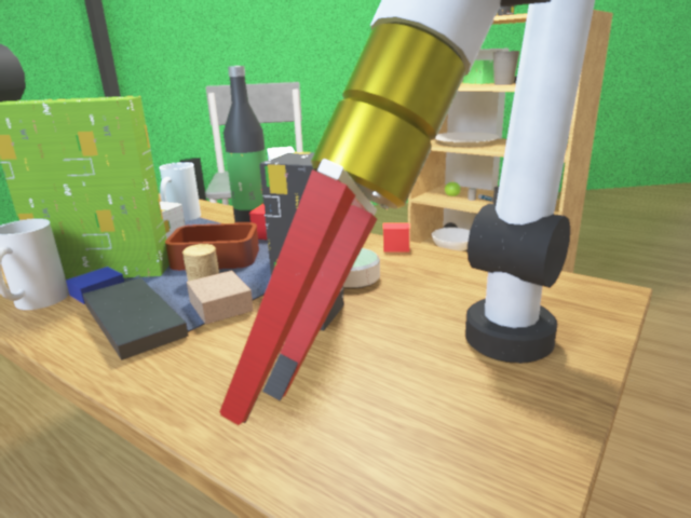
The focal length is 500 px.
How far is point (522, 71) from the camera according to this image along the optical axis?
48.7cm

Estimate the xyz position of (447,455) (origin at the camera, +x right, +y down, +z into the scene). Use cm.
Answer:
(8.6, 16.6, 41.8)

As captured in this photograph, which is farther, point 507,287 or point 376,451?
point 507,287

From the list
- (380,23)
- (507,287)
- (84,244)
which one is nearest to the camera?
(380,23)

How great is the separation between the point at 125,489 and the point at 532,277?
3.765 ft

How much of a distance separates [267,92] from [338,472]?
6.931 feet

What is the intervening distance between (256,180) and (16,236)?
41.3 cm

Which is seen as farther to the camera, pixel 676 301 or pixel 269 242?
pixel 676 301

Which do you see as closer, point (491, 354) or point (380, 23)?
point (380, 23)

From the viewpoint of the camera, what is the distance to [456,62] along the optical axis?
248 mm

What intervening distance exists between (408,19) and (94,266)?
68.9 centimetres

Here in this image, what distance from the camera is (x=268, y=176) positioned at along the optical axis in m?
0.560

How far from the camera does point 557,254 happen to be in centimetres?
51.0

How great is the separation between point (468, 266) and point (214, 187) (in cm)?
154.5

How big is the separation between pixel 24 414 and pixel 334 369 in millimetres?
1377

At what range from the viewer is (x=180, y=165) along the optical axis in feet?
3.493

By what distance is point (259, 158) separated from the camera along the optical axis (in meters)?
0.943

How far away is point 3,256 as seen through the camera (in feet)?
2.126

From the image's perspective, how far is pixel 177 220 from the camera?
906mm

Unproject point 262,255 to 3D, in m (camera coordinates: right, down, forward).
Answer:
(-0.142, -0.006, 0.851)

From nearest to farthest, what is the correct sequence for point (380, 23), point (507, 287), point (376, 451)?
point (380, 23) < point (376, 451) < point (507, 287)

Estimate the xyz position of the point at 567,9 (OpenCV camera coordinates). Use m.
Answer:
(0.202, -0.228, 0.452)

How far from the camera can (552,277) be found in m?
0.514
